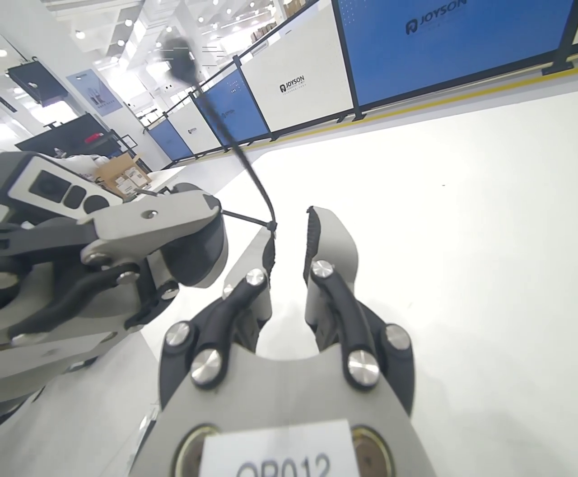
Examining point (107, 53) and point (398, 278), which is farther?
point (107, 53)

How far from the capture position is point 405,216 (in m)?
0.267

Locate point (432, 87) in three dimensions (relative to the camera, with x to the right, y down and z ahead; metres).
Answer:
(1.285, -1.288, 1.890)

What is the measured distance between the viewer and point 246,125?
3333mm

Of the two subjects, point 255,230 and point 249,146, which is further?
point 249,146

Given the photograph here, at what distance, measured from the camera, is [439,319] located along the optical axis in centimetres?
17.3

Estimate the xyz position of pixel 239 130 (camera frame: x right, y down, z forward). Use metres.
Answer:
(-0.929, -1.676, 3.506)

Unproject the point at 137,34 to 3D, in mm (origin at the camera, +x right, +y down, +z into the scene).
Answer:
(-3646, -4512, 4688)

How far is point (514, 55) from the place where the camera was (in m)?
1.496

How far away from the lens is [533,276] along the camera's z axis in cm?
16.8

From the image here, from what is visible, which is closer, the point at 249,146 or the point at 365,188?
the point at 365,188

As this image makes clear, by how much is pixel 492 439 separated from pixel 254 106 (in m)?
3.519

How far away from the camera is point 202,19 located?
4.824 m

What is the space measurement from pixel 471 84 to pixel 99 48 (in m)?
7.023

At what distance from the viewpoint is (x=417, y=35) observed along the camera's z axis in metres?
1.690

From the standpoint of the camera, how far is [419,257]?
0.721 ft

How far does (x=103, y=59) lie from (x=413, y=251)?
7.365 metres

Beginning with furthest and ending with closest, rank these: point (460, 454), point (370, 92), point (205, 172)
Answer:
point (205, 172) > point (370, 92) > point (460, 454)

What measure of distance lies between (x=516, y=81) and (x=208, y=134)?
413.3 centimetres

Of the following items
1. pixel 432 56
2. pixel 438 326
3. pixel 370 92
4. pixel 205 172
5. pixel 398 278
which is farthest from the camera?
pixel 205 172

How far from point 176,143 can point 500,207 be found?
560.5 centimetres

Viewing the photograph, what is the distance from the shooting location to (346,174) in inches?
15.71

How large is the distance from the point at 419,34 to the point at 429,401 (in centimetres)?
248.6
